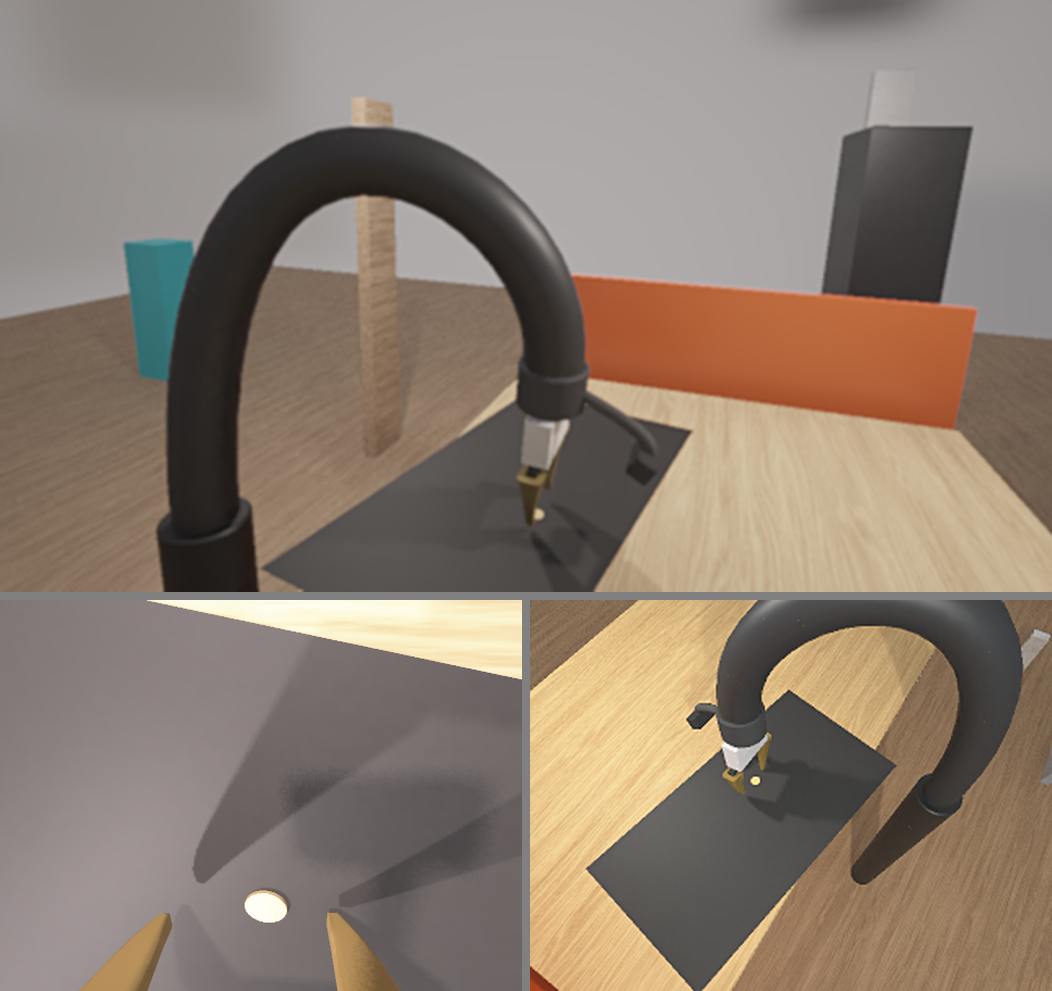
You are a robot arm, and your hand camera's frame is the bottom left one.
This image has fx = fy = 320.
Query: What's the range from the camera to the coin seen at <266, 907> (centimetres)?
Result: Approximately 13.5 centimetres.
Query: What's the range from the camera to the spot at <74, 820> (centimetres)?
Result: Approximately 13.1 centimetres.
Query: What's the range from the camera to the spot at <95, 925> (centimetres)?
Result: Approximately 16.7 centimetres.
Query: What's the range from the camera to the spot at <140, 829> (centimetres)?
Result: Approximately 12.7 centimetres.
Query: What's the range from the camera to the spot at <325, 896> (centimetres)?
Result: Approximately 12.9 centimetres.
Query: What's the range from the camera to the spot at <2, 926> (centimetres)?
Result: Approximately 18.2 centimetres.
